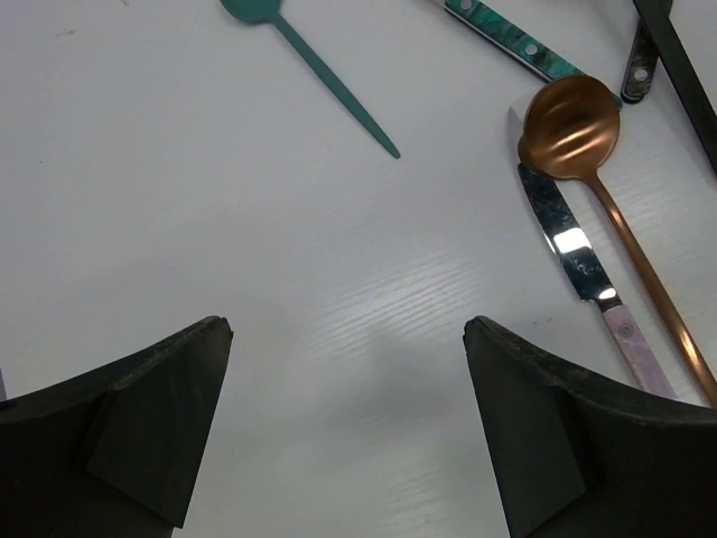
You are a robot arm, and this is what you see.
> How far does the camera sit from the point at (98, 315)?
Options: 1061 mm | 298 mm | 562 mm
298 mm
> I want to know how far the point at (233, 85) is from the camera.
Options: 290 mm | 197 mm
290 mm
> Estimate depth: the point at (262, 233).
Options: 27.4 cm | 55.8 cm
27.4 cm
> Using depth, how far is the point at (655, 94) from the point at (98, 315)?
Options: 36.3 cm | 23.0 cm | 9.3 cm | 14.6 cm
36.3 cm
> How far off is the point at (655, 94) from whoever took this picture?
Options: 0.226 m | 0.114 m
0.226 m
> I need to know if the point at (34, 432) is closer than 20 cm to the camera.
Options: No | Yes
Yes
